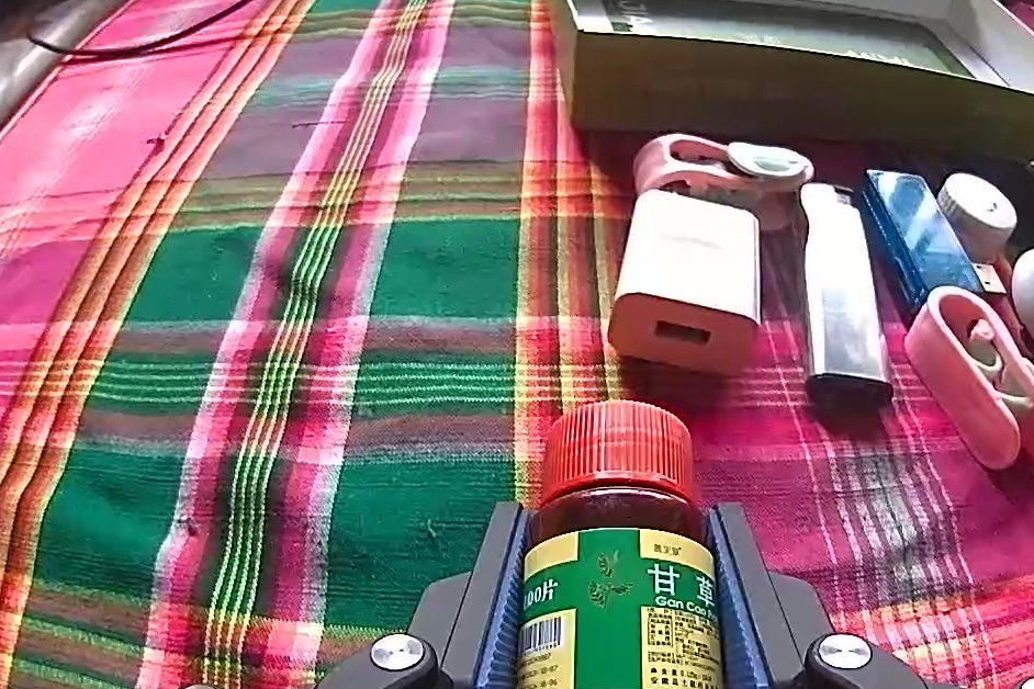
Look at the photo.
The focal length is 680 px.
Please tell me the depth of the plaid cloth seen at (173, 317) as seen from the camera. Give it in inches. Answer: 6.1 inches.
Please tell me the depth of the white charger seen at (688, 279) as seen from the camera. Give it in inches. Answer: 5.9 inches.
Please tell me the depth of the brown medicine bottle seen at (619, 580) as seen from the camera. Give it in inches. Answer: 3.6 inches.
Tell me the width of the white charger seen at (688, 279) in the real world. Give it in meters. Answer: 0.032 meters.
